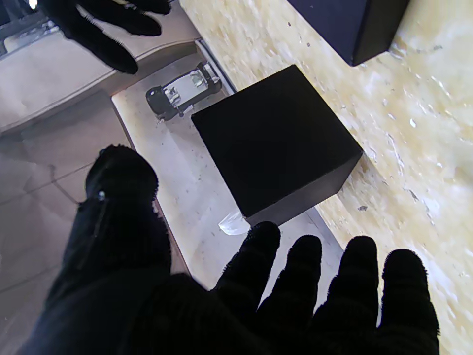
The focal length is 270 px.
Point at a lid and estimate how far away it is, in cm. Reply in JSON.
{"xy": [352, 24], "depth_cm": 16.4}
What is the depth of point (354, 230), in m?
0.447
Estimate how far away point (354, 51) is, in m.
0.176
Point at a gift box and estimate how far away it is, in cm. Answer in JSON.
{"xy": [275, 145], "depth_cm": 30.0}
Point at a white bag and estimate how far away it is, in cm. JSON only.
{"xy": [233, 226], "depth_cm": 28.2}
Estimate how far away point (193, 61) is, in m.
0.837
